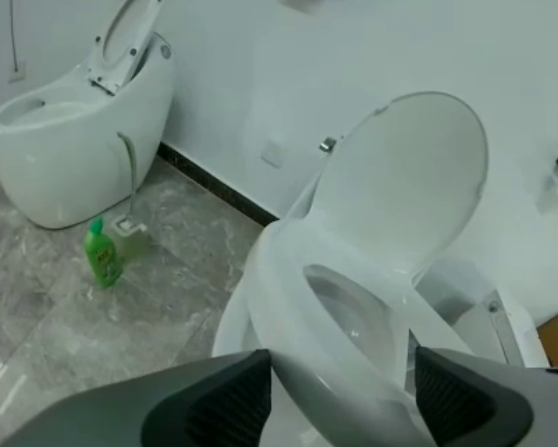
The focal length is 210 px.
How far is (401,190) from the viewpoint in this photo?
0.403 meters

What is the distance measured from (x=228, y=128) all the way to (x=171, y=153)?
0.402m

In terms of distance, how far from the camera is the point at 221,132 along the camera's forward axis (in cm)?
92.8

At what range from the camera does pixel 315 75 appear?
2.169 feet

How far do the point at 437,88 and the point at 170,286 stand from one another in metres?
1.071

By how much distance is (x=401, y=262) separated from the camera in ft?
1.465

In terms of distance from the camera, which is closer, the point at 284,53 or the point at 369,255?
the point at 369,255

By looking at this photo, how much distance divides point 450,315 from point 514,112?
100.0cm

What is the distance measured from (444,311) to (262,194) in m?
1.093

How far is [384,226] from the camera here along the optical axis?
438 millimetres

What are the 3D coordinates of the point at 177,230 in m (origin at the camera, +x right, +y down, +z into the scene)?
(-0.407, 0.023, 0.858)

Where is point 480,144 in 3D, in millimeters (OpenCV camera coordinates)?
(413, -190, 307)

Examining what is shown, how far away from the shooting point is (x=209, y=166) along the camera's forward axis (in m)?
1.038

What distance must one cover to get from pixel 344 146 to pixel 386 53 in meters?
0.441

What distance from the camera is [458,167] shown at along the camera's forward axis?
13.43 inches

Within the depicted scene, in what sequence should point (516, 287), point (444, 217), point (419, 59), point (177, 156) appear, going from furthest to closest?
point (177, 156), point (516, 287), point (419, 59), point (444, 217)

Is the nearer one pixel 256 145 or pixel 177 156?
pixel 256 145

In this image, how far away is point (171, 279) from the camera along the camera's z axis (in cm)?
70.0

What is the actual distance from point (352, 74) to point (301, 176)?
41.7 cm

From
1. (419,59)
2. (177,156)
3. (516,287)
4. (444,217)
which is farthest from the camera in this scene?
(177,156)

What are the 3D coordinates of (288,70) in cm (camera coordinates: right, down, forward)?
(0.5, -55.0, 69.4)

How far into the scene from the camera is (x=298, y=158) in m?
0.820
